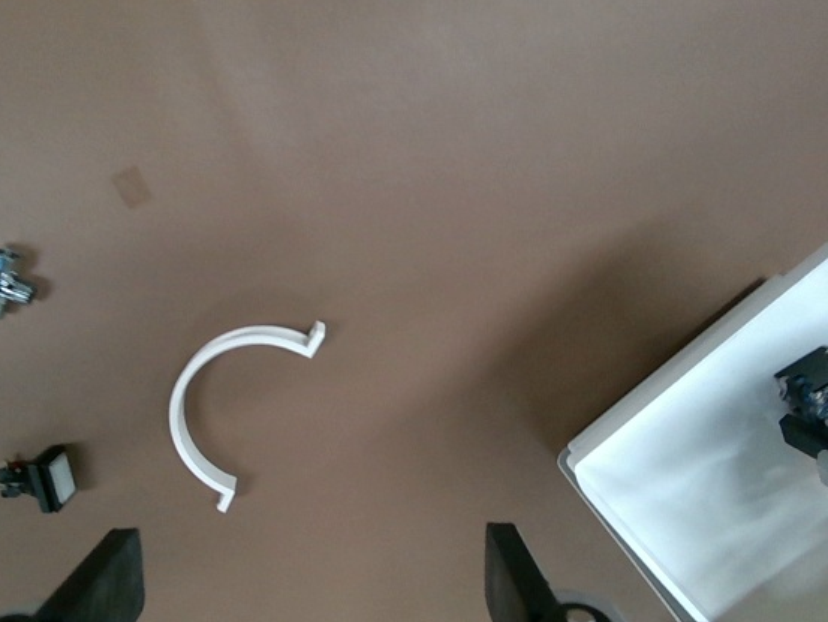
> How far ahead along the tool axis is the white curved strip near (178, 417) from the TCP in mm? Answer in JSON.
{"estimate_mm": 338}
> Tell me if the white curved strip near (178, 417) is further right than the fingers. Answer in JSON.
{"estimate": false}
